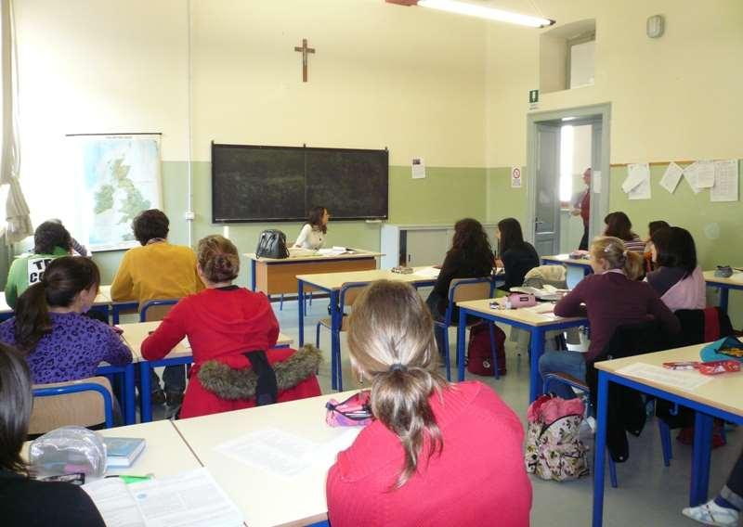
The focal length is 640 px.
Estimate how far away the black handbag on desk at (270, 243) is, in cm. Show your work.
Opposite edges: (255, 251), (289, 251)
True span ≈ 32.9 cm
Apparent span = 289 − 255 = 34 px
Depth = focal length × true span ÷ apparent span = 640 × 32.9 ÷ 34 = 619.3 cm
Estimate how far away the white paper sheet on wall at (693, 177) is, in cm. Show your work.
Opposite edges: (691, 163), (695, 193)
True span ≈ 31.3 cm
Apparent span = √((695 − 691)² + (193 − 163)²) = 30 px
Depth = focal length × true span ÷ apparent span = 640 × 31.3 ÷ 30 = 667.7 cm
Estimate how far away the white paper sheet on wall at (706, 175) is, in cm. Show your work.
Opposite edges: (705, 161), (705, 188)
True span ≈ 27.7 cm
Apparent span = 188 − 161 = 27 px
Depth = focal length × true span ÷ apparent span = 640 × 27.7 ÷ 27 = 656.6 cm
